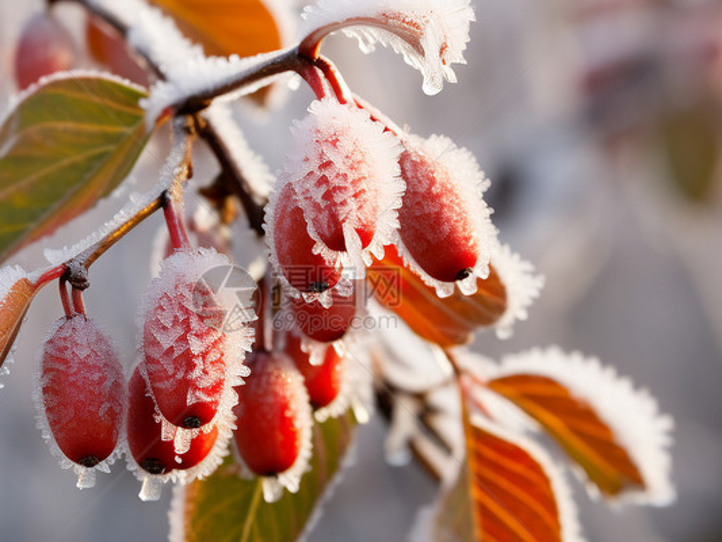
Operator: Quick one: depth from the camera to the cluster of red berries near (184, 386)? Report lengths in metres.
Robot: 0.12
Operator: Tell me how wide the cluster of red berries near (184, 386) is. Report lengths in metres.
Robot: 0.03
